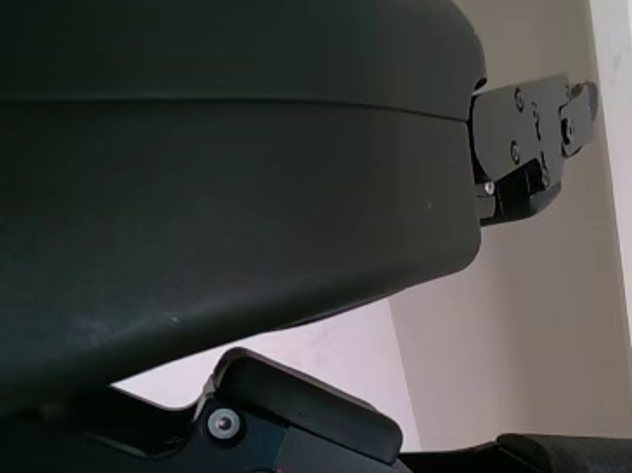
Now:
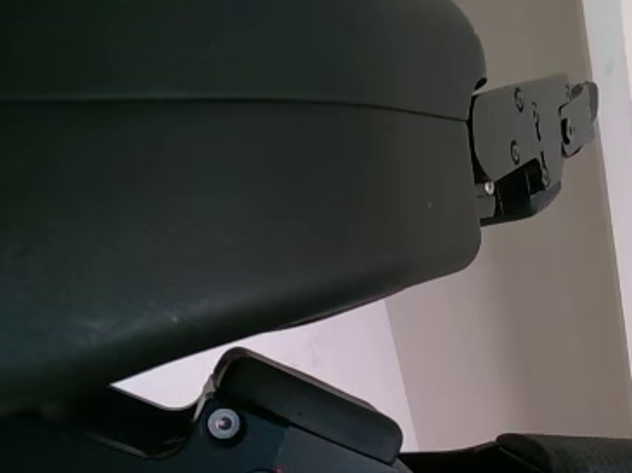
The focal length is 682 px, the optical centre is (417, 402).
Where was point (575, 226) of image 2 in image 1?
[580, 224]
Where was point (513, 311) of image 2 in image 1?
[516, 309]
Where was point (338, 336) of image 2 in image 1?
[341, 335]
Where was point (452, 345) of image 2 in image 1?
[455, 343]
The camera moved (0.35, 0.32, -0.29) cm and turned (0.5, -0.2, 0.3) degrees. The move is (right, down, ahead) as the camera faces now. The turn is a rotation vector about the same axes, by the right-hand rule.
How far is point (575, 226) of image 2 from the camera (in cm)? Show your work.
Same point in image 1: (580, 224)
Lens distortion: small
With the camera's turn undone = (580, 224) rotated by (-0.5, 0.2, -0.3) degrees = (581, 229)
Disparity in x = 581 - 575 = 6 px, too small to triangulate
Depth: about 51.3 cm
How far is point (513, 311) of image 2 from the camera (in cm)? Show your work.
Same point in image 1: (516, 309)
Lens distortion: small
With the camera's turn undone = (516, 309) rotated by (-0.5, 0.2, -0.3) degrees = (518, 314)
Disparity in x = 518 - 513 = 5 px, too small to triangulate
Depth: about 53.8 cm
